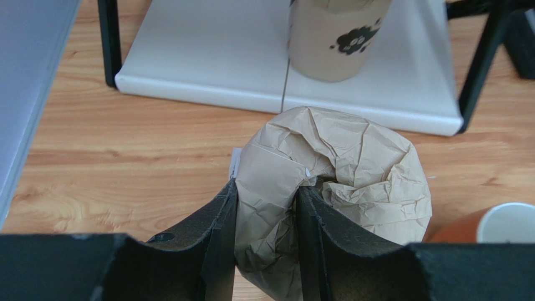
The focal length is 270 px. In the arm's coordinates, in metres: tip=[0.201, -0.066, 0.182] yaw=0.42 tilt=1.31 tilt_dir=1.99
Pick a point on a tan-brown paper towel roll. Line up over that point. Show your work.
Tan-brown paper towel roll: pixel (316, 142)
Going straight down, the gripper lands at: (269, 187)
Offset right in the image ~ 0.022 m
Offset up in the image ~ 0.012 m
Image right, in the arm's axes = (cos(yaw), sin(yaw)) = (cos(0.42), sin(0.42)) = (0.913, 0.408)
Image up, in the arm's axes = (-sin(yaw), cos(yaw)) = (-0.408, 0.913)
Move = offset right * image right + offset up * image up = 0.022 * (0.913, 0.408) + 0.012 * (-0.408, 0.913) = (0.015, 0.020) m
New position = tip + move = (0.201, -0.066) + (0.015, 0.020) = (0.216, -0.046) m
Distance to move = sqrt(0.015**2 + 0.020**2) = 0.025 m
Lined up already (within 0.02 m)? 0.025 >= 0.02, so no
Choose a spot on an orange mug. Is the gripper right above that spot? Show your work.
Orange mug: pixel (500, 224)
Going straight down, the gripper lands at: (269, 187)
Offset right in the image ~ 0.202 m
Offset up in the image ~ -0.002 m
Image right, in the arm's axes = (cos(yaw), sin(yaw)) = (cos(0.42), sin(0.42)) = (0.913, 0.408)
Image up, in the arm's axes = (-sin(yaw), cos(yaw)) = (-0.408, 0.913)
Move = offset right * image right + offset up * image up = 0.202 * (0.913, 0.408) + (-0.002) * (-0.408, 0.913) = (0.185, 0.081) m
New position = tip + move = (0.201, -0.066) + (0.185, 0.081) = (0.386, 0.015) m
Distance to move = sqrt(0.185**2 + 0.081**2) = 0.202 m
Lined up (within 0.02 m)? 0.202 >= 0.02, so no
